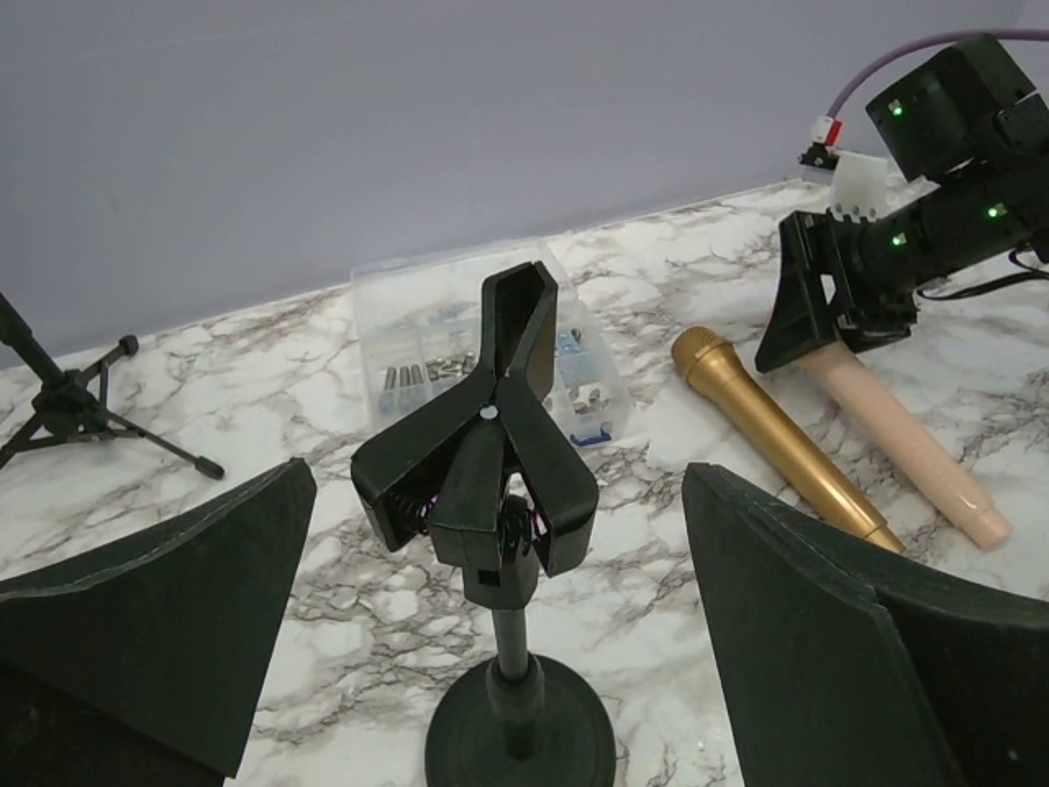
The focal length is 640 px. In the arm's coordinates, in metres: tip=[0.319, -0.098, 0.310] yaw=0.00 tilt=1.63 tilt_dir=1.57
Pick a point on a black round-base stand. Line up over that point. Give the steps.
Black round-base stand: pixel (476, 746)
Where the gripper would land: (501, 482)
Gap right in the picture: about -0.024 m
Gap up in the picture: about 0.016 m, ignoring height (the point only appears below the landing spot because of the viewpoint)
Picture right, in the arm's axes = (cos(yaw), sin(yaw)) = (cos(0.00), sin(0.00)) = (1.000, 0.000)
Picture up, in the arm's axes = (-sin(yaw), cos(yaw)) = (0.000, 1.000)
Move = gap right * picture right + gap up * picture up = -0.024 * (1.000, 0.000) + 0.016 * (0.000, 1.000) = (-0.024, 0.016) m
New position = tip + move = (0.319, -0.098) + (-0.024, 0.016) = (0.295, -0.082) m
Distance to move = sqrt((-0.024)^2 + 0.016^2) = 0.029 m
Lined up before moving (within 0.02 m)? 0.029 >= 0.02, so no
